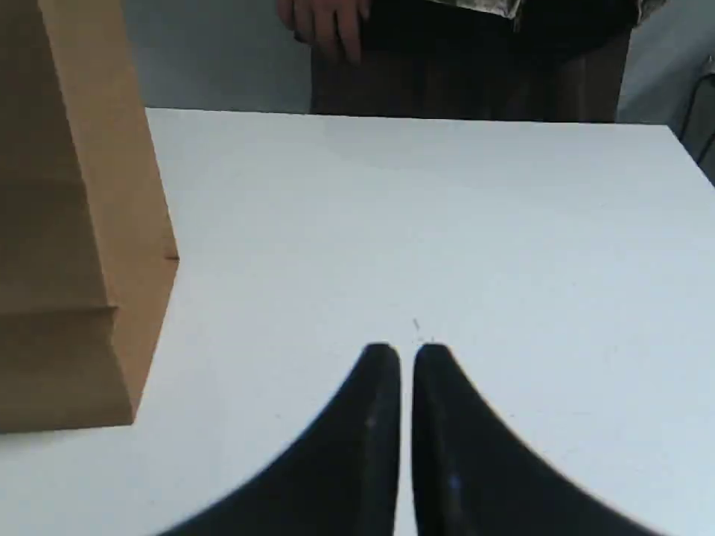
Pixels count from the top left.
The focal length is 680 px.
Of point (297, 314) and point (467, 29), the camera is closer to point (297, 314).
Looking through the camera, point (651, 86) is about 114.2 cm away.
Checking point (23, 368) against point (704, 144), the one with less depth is point (23, 368).
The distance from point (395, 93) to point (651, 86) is 61.0 cm.
